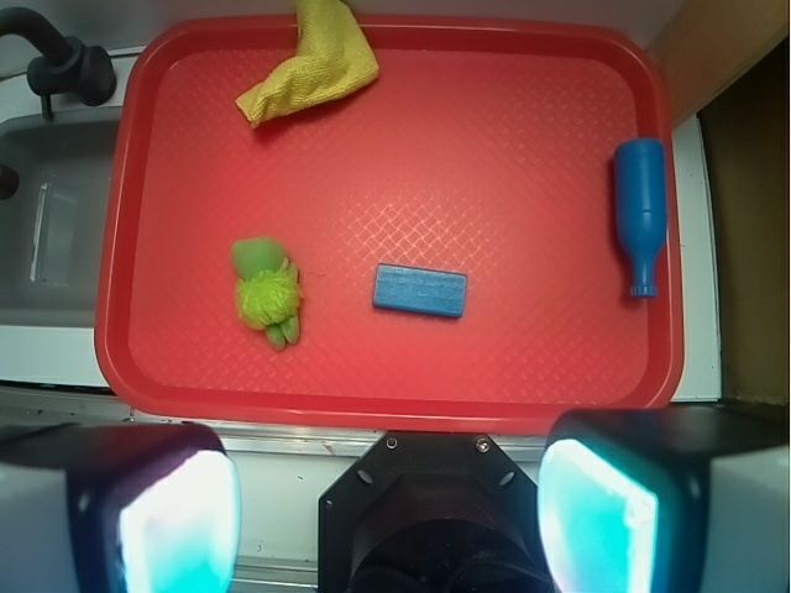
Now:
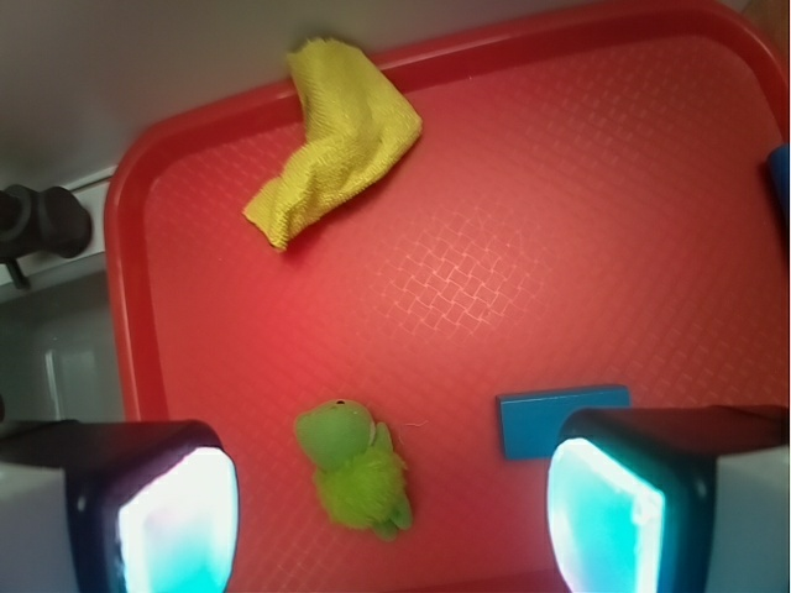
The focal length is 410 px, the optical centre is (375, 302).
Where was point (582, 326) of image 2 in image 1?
[451, 234]
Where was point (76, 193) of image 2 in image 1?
[111, 58]
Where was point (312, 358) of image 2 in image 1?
[256, 212]
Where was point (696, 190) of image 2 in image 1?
[557, 164]
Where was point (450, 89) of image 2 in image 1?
[406, 54]
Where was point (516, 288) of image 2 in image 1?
[413, 197]
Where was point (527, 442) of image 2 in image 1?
[391, 299]
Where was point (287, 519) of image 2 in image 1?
[206, 323]
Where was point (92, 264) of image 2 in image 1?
[107, 114]
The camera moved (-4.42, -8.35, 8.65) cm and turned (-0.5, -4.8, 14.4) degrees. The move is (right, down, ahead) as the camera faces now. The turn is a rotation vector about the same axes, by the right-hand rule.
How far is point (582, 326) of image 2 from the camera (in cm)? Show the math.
In image 1: (451, 234)
Lens distortion: small
Corrected for the turn = (451, 234) rotated by (0.5, 4.8, -14.4) degrees = (467, 208)
Parallax in y = 208 − 326 = -118 px
Pixels from centre = 208 − 302 = -94 px
Depth = (focal length × move down − pixels from centre × move ahead) / parallax = (410 × (-8.35) − (-94) × 8.65) / (-118) = (-3423.5 − (-813.1)) / (-118) = -2610.4 / (-118) = 22.1 cm
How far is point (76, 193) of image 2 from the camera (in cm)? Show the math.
In image 1: (111, 58)
Lens distortion: too large to triangulate
Depth by eye ≈ 27.8 cm
